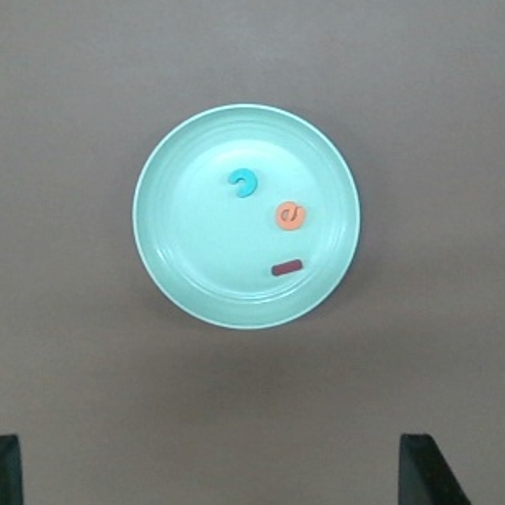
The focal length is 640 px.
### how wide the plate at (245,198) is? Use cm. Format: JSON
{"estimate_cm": 19.5}

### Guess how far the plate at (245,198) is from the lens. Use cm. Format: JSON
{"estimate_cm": 57.5}

